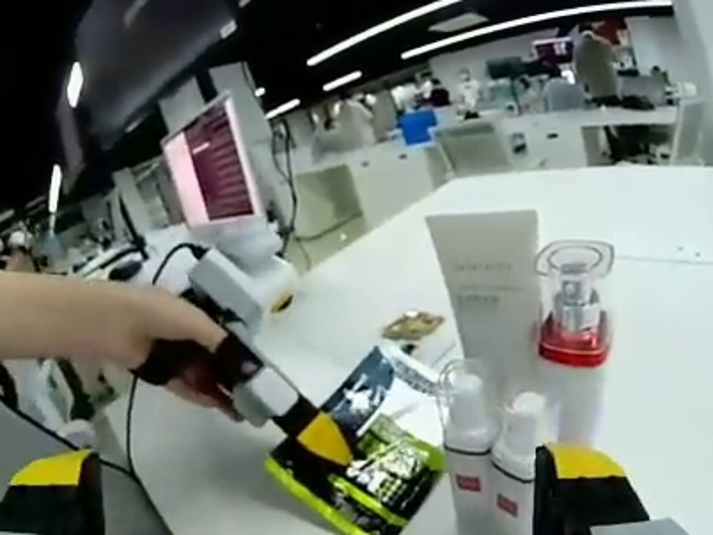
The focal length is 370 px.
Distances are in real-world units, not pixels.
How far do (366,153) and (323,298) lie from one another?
2.958 meters

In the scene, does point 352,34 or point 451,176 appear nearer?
point 451,176

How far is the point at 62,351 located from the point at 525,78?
548.7 centimetres

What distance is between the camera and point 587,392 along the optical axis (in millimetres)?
154

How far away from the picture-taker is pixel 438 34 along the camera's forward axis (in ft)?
16.343

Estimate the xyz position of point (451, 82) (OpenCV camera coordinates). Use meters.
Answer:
(1.533, -2.893, 5.251)

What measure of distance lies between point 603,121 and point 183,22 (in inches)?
95.15

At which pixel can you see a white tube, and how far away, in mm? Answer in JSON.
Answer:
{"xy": [486, 294], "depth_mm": 188}

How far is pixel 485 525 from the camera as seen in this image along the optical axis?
0.194 meters

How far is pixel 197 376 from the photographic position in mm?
263

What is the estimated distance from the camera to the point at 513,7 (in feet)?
13.556

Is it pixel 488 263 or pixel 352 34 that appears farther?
pixel 352 34

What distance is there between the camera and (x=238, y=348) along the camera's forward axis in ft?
0.803

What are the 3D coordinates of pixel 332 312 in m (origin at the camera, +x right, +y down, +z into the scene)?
(-0.036, 0.069, 0.573)

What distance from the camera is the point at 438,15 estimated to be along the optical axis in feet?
14.633

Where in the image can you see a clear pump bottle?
(573, 321)

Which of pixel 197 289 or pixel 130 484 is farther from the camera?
pixel 130 484

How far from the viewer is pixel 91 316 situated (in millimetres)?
212

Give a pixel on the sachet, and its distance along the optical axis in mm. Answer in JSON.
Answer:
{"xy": [368, 457], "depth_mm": 258}

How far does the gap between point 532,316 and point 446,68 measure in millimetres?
6095
